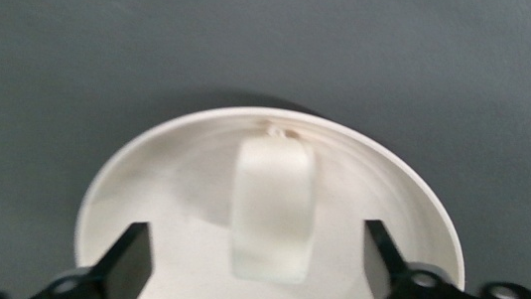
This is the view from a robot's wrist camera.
Query: What's the overall length of the off-white bun?
Result: approximately 7.5 cm
Query: Would the off-white bun make it through a 5 cm-wide passage? Answer yes or no.
Result: yes
Query: Checking: how far is the round cream plate from my camera right now?
Result: approximately 20.3 cm
